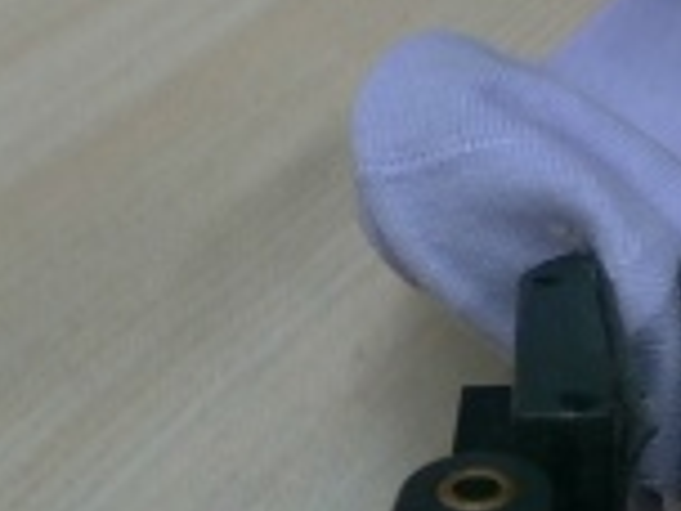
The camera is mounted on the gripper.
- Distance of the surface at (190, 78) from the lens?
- About 0.178 metres from the camera.
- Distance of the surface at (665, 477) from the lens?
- About 0.091 metres from the camera.
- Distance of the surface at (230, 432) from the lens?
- About 0.143 metres from the camera.
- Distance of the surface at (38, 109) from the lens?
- About 0.176 metres from the camera.
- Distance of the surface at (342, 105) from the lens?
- About 0.173 metres from the camera.
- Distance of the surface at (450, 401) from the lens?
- About 0.143 metres from the camera.
